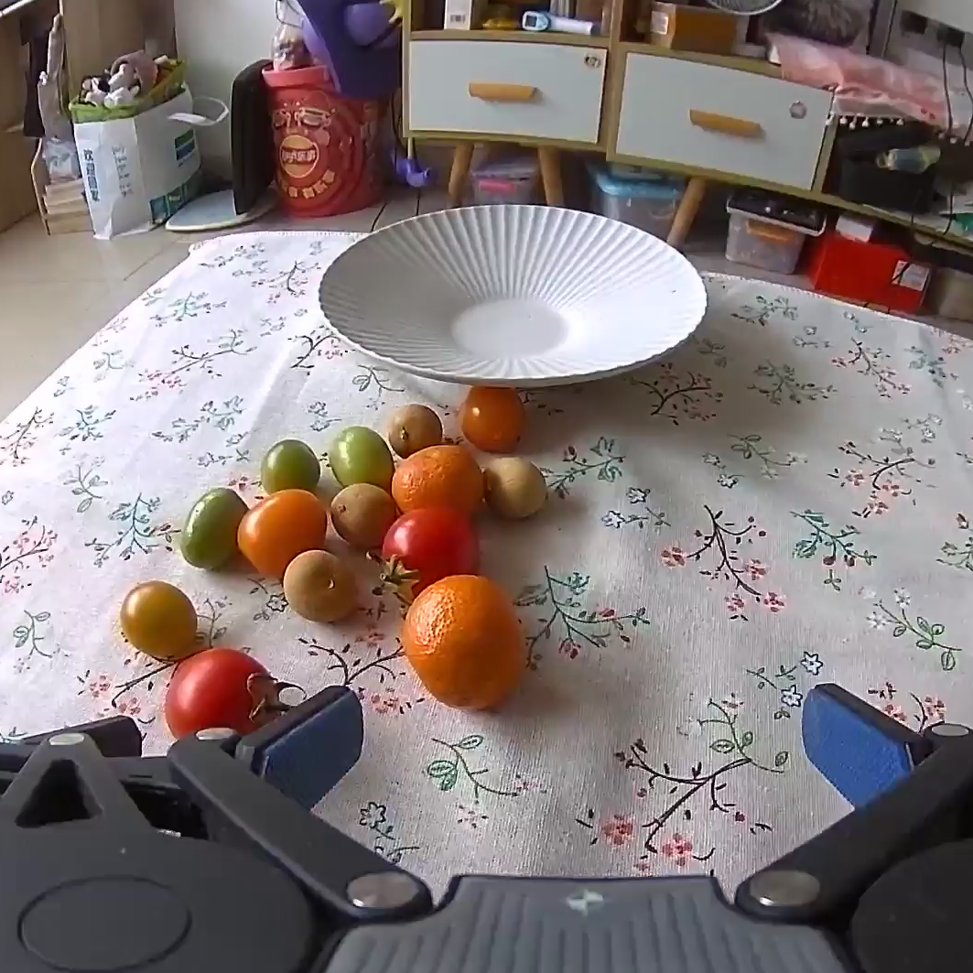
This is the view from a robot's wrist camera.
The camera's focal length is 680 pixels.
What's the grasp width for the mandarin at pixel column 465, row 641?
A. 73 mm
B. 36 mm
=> B. 36 mm
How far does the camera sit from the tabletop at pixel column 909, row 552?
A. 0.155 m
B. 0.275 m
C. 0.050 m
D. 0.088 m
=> B. 0.275 m
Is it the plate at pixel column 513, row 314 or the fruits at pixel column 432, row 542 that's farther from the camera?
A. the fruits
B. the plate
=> B. the plate
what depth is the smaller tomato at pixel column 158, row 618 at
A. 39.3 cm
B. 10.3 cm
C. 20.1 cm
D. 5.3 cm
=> C. 20.1 cm
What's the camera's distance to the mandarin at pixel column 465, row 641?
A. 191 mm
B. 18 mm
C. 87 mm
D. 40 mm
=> A. 191 mm
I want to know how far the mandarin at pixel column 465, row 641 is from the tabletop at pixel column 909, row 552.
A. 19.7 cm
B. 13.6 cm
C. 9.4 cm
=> A. 19.7 cm
